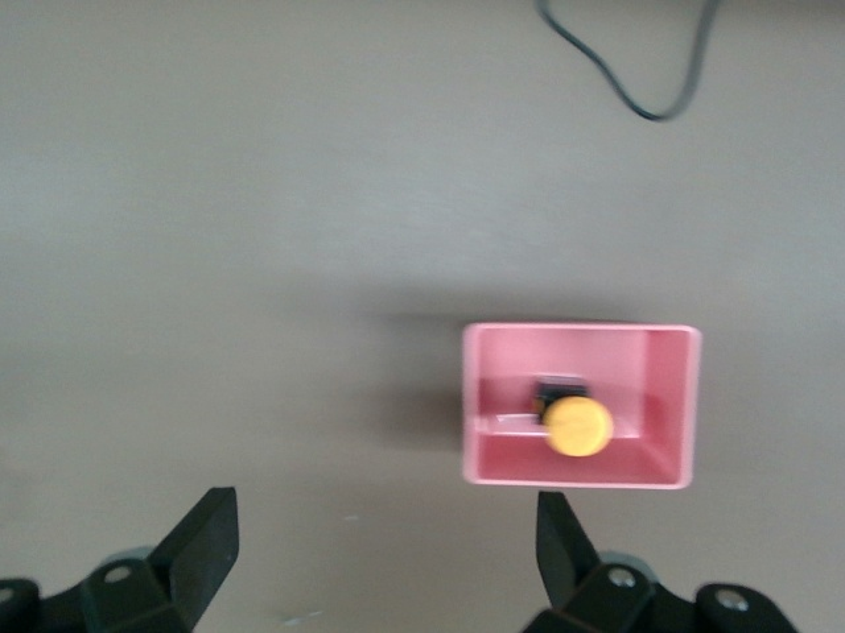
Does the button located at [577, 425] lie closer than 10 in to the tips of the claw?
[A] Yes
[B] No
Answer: [A] Yes
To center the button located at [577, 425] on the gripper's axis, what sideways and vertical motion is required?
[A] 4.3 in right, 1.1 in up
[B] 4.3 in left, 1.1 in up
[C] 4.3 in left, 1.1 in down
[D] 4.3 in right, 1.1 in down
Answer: [D] 4.3 in right, 1.1 in down
